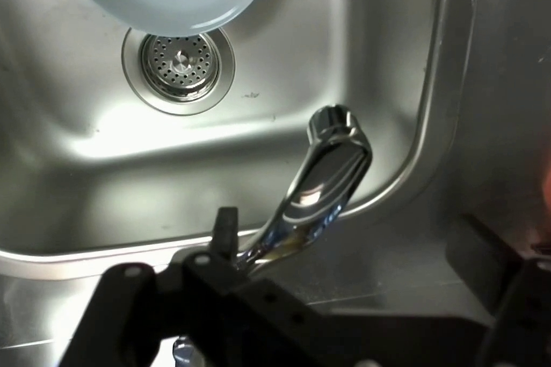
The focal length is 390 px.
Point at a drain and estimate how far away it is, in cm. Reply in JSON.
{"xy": [178, 67], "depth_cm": 44.7}
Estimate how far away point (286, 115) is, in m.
0.493
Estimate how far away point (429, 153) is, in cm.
33.6
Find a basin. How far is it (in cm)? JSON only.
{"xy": [73, 174], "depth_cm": 46.3}
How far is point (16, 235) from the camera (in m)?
0.358
